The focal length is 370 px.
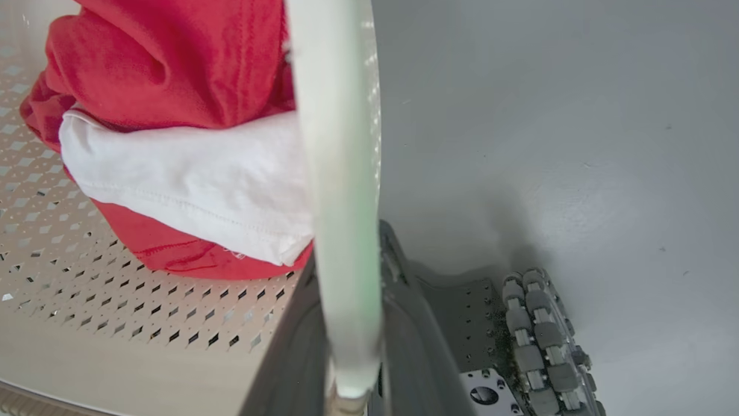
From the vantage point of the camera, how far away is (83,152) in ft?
0.62

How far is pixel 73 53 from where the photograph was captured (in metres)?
0.18

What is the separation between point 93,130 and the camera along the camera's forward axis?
0.19m

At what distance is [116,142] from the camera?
19.2cm

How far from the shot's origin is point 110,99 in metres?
0.19

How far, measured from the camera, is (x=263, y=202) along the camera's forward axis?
201 millimetres

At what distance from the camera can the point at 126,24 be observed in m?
0.18

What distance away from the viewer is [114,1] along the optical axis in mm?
182

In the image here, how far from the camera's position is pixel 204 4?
18.5cm
